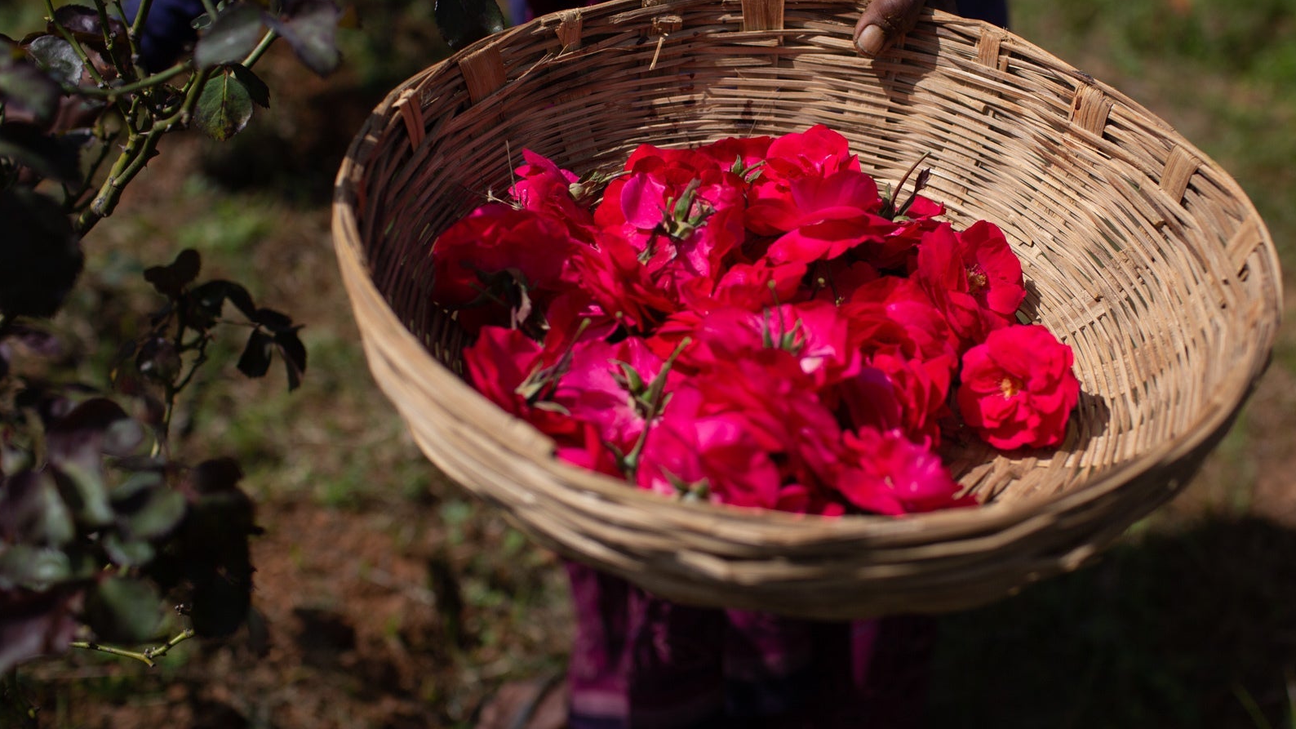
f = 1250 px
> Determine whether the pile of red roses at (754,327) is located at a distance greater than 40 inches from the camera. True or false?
False.
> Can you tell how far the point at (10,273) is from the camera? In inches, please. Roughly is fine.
About 19 inches.
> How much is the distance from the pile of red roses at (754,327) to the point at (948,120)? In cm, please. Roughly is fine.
About 23 centimetres.
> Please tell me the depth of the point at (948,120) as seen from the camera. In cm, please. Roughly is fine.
About 78 centimetres.
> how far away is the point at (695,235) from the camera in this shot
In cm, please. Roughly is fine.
About 70 centimetres.
